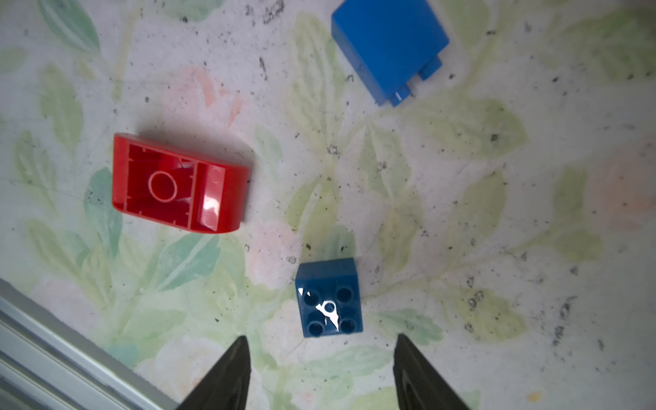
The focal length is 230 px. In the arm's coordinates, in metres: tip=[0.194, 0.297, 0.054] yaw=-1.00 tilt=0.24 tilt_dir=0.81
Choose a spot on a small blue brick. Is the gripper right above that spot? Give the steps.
Small blue brick: pixel (329, 298)
Where the gripper would land: (326, 305)
Gap right in the picture ≈ 0.002 m
Gap up in the picture ≈ 0.003 m
Picture right, in the arm's axes = (cos(yaw), sin(yaw)) = (cos(-1.00), sin(-1.00)) = (0.540, -0.841)
Picture up, in the arm's axes = (-sin(yaw), cos(yaw)) = (0.841, 0.540)
Move = gap right × picture right + gap up × picture up = 0.002 × (0.540, -0.841) + 0.003 × (0.841, 0.540) = (0.004, 0.000) m
New position = tip + move = (0.194, 0.297) + (0.004, 0.000) = (0.198, 0.297) m
Distance to move = √(0.004² + 0.000²) = 0.004 m
Lined up (within 0.02 m)? 0.004 < 0.02, so yes
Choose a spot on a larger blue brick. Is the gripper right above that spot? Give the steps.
Larger blue brick: pixel (388, 46)
Where the gripper would land: (326, 305)
Gap right in the picture ≈ 0.025 m
Gap up in the picture ≈ 0.111 m
Picture right, in the arm's axes = (cos(yaw), sin(yaw)) = (cos(-1.00), sin(-1.00)) = (0.540, -0.841)
Picture up, in the arm's axes = (-sin(yaw), cos(yaw)) = (0.841, 0.540)
Move = gap right × picture right + gap up × picture up = 0.025 × (0.540, -0.841) + 0.111 × (0.841, 0.540) = (0.107, 0.039) m
New position = tip + move = (0.194, 0.297) + (0.107, 0.039) = (0.301, 0.336) m
Distance to move = √(0.107² + 0.039²) = 0.114 m
Lined up (within 0.02 m)? 0.114 ≥ 0.02, so no
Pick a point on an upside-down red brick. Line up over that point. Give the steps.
Upside-down red brick: pixel (179, 184)
Where the gripper would land: (326, 305)
Gap right in the picture ≈ -0.075 m
Gap up in the picture ≈ 0.057 m
Picture right, in the arm's axes = (cos(yaw), sin(yaw)) = (cos(-1.00), sin(-1.00)) = (0.540, -0.841)
Picture up, in the arm's axes = (-sin(yaw), cos(yaw)) = (0.841, 0.540)
Move = gap right × picture right + gap up × picture up = -0.075 × (0.540, -0.841) + 0.057 × (0.841, 0.540) = (0.007, 0.094) m
New position = tip + move = (0.194, 0.297) + (0.007, 0.094) = (0.201, 0.391) m
Distance to move = √(0.007² + 0.094²) = 0.094 m
Lined up to begin with (within 0.02 m)? 0.094 ≥ 0.02, so no
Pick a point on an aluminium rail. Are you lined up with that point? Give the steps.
Aluminium rail: pixel (53, 354)
Where the gripper would land: (326, 305)
Gap right in the picture ≈ -0.193 m
Gap up in the picture ≈ -0.059 m
Picture right, in the arm's axes = (cos(yaw), sin(yaw)) = (cos(-1.00), sin(-1.00)) = (0.540, -0.841)
Picture up, in the arm's axes = (-sin(yaw), cos(yaw)) = (0.841, 0.540)
Move = gap right × picture right + gap up × picture up = -0.193 × (0.540, -0.841) + (-0.059) × (0.841, 0.540) = (-0.154, 0.130) m
New position = tip + move = (0.194, 0.297) + (-0.154, 0.130) = (0.040, 0.427) m
Distance to move = √((-0.154)² + 0.130²) = 0.202 m
Lined up (within 0.02 m)? 0.202 ≥ 0.02, so no
